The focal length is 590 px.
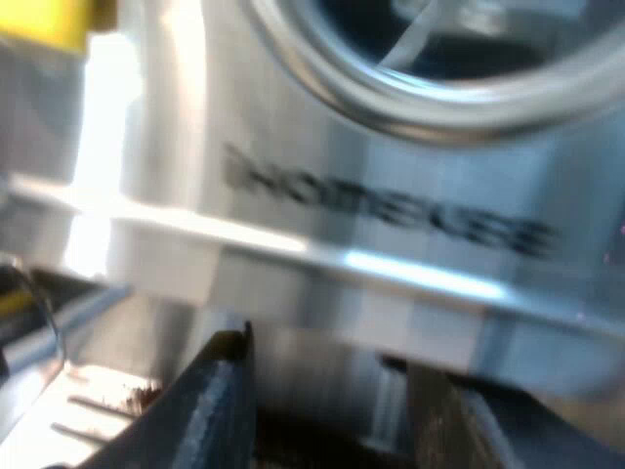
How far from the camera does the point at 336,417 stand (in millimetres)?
270

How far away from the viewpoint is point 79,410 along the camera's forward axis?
0.269m

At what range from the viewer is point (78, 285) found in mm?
267

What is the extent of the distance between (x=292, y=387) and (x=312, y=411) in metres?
0.015

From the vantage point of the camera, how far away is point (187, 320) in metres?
0.268

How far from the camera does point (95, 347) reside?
0.284 meters

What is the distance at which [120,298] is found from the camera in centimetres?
27.0

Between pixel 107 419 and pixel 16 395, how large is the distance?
0.045 metres

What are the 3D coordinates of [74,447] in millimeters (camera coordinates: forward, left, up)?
(253, 104, -85)

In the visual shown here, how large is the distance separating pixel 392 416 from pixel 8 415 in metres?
0.168

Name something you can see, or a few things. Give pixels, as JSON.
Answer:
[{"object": "round metal ring", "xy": [438, 103]}]

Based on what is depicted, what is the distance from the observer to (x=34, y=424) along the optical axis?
0.261m

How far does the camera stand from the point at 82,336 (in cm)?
28.2

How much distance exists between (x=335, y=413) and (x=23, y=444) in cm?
13.2

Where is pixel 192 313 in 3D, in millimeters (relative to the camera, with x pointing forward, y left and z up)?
(266, 57, -30)
